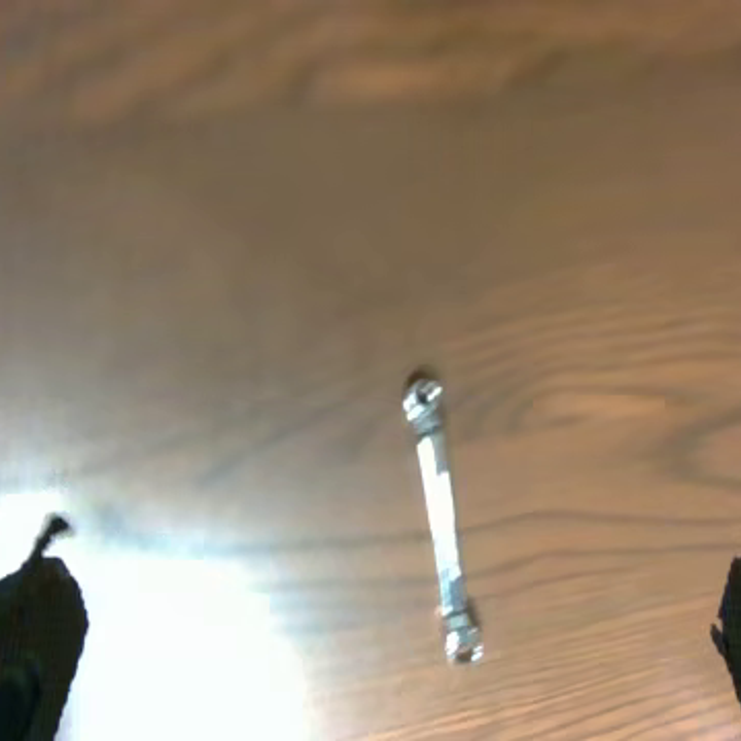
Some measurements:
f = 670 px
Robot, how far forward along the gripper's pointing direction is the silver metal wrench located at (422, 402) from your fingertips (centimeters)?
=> 23.7 cm in the pointing direction.
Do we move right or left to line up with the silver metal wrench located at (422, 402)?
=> Right, that's it.
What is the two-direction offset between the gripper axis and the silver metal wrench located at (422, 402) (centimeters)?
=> Move 1.3 cm to the right and 9.0 cm down.
